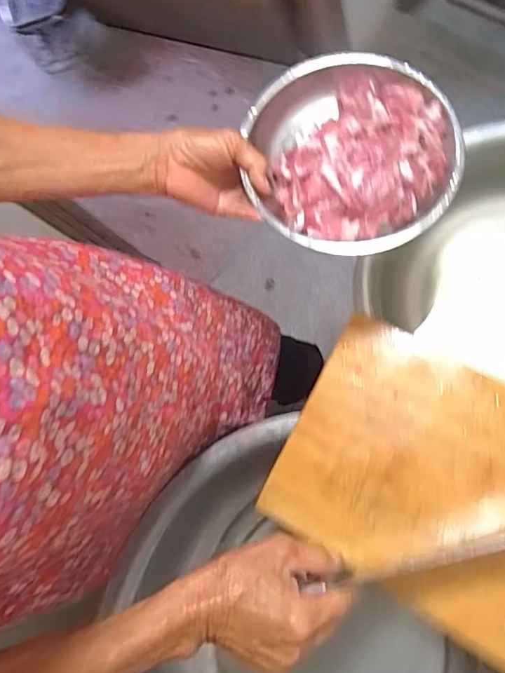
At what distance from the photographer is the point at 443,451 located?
50.8 centimetres

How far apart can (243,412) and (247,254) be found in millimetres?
751

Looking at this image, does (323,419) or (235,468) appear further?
(235,468)

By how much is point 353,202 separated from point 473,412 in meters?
0.255

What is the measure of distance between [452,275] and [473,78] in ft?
3.175

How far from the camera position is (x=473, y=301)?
64.0cm

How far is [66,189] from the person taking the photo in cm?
41.7

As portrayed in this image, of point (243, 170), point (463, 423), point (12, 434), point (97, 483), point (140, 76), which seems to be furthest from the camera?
point (140, 76)

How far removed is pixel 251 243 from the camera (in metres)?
1.335

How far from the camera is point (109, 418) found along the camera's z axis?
0.353 meters

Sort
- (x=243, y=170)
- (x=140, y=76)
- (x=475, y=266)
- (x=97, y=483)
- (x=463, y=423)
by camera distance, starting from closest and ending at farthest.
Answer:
(x=97, y=483) → (x=243, y=170) → (x=463, y=423) → (x=475, y=266) → (x=140, y=76)

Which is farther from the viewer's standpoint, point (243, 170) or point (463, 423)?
point (463, 423)

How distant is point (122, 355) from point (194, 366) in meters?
0.121

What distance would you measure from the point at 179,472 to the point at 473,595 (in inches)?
12.37

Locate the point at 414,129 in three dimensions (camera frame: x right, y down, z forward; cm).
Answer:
(15.4, -19.8, 41.9)

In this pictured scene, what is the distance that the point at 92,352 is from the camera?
0.348m

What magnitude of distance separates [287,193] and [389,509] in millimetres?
325

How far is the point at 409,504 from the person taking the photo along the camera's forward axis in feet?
1.676

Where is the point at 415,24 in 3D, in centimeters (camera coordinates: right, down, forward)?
(48.6, -93.6, 127.0)

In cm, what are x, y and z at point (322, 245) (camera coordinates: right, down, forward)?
(6.5, -8.4, 42.2)

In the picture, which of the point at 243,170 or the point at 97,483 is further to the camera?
the point at 243,170

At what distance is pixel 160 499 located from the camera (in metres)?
0.598

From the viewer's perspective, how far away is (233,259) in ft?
4.423
